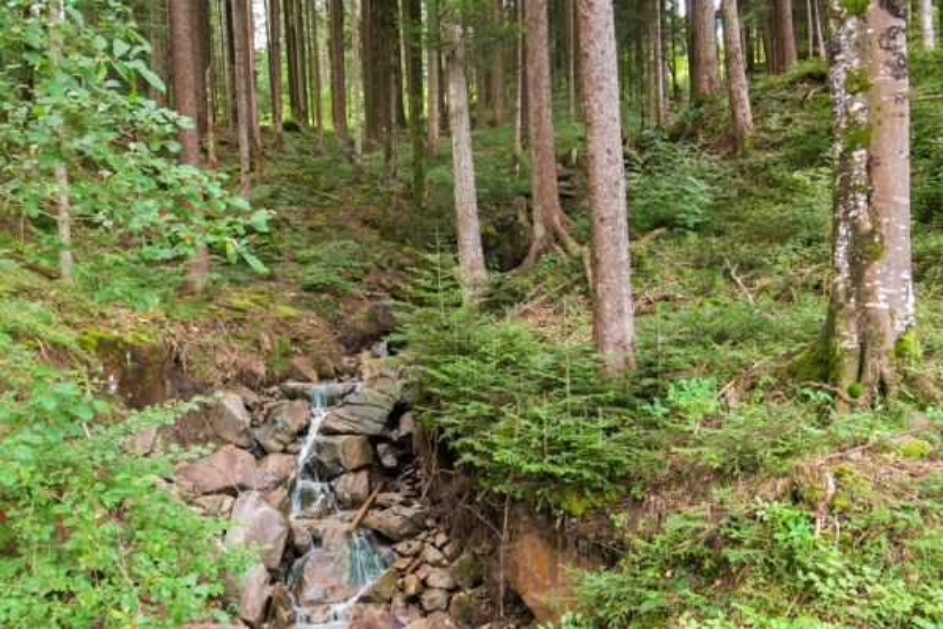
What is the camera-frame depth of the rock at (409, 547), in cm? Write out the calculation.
Opposite edges: (392, 546), (423, 546)
Real span parallel to the image plane ≈ 38.9 cm
Apparent span = 423 - 392 = 31 px
Focal length ≈ 540 px
Distance = focal length · real span / apparent span = 540 · 38.9 / 31 = 677.6 cm
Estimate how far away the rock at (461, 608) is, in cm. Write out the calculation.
Opposite edges: (462, 591), (463, 628)
Real span parallel to the image plane ≈ 40.0 cm
Apparent span = √((463 - 462)² + (628 - 591)²) = 37 px
Distance = focal length · real span / apparent span = 540 · 40.0 / 37 = 583.8 cm
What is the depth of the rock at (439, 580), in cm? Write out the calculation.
Opposite edges: (426, 583), (455, 583)
Real span parallel to the image plane ≈ 34.4 cm
Apparent span = 455 - 426 = 29 px
Distance = focal length · real span / apparent span = 540 · 34.4 / 29 = 640.6 cm
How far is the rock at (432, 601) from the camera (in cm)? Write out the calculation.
Opposite edges: (419, 599), (449, 599)
Real span parallel to the image plane ≈ 33.7 cm
Apparent span = 449 - 419 = 30 px
Distance = focal length · real span / apparent span = 540 · 33.7 / 30 = 606.6 cm
